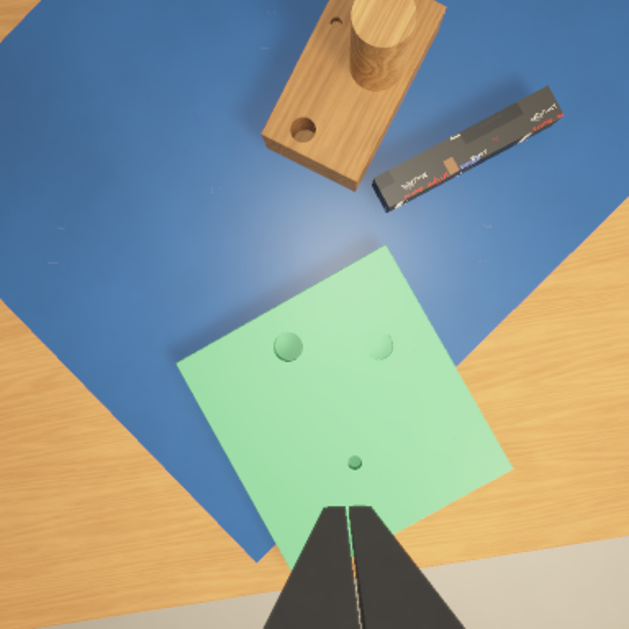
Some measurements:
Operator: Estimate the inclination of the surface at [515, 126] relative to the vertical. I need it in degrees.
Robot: About 89 deg.
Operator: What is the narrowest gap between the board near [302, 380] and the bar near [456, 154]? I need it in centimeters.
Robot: About 2.1 cm.
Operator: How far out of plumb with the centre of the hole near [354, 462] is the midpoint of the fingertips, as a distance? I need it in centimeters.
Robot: About 3.3 cm.
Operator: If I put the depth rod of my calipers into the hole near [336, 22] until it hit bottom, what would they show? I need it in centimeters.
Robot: About 0.4 cm.
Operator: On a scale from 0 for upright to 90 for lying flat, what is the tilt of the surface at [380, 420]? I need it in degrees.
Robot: About 90 deg.
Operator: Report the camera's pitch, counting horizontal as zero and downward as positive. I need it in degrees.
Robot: About 87 deg.
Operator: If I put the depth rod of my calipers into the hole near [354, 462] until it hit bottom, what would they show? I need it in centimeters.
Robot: About 0.6 cm.
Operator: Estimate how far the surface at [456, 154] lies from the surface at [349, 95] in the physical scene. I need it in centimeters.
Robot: About 7.1 cm.
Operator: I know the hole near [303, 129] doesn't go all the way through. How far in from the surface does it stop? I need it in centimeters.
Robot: About 1.9 cm.
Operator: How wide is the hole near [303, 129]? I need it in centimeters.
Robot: About 1.5 cm.
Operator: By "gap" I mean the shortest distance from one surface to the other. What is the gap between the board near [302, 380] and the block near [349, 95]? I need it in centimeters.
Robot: About 3.8 cm.
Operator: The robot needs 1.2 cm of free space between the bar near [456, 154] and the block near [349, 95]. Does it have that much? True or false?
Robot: False.
